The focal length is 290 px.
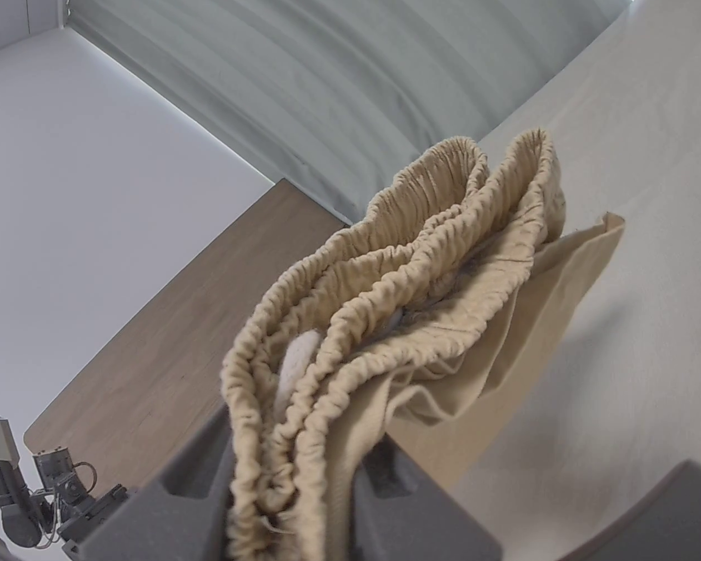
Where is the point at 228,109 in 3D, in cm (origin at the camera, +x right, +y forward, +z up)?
(-56.4, 113.6, 81.7)

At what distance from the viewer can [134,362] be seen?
28.80 inches

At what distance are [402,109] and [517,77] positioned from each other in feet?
1.381

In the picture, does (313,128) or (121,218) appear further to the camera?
(313,128)

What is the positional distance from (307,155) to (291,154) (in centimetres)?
8.8

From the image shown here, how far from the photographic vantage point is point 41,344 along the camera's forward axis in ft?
1.929

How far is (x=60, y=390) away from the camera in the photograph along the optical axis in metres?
0.587

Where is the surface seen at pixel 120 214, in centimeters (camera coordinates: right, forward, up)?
(-89.9, 88.1, 24.2)

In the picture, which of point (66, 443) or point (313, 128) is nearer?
point (66, 443)

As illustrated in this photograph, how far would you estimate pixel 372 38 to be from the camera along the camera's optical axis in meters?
0.781

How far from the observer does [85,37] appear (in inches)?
35.70

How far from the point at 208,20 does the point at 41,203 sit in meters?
1.060

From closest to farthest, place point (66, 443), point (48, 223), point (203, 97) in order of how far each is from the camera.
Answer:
point (66, 443), point (48, 223), point (203, 97)

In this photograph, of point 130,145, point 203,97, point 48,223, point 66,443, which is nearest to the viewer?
point 66,443

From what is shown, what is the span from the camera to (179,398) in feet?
2.528

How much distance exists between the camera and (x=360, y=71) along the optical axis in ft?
2.953

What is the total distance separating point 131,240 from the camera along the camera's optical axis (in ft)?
2.888

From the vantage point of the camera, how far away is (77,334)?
2.208ft

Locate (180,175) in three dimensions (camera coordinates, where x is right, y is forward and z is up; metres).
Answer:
(-0.759, 1.092, 0.465)

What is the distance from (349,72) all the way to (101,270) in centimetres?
117.5

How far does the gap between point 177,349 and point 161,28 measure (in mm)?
1493

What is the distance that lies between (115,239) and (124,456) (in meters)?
0.761
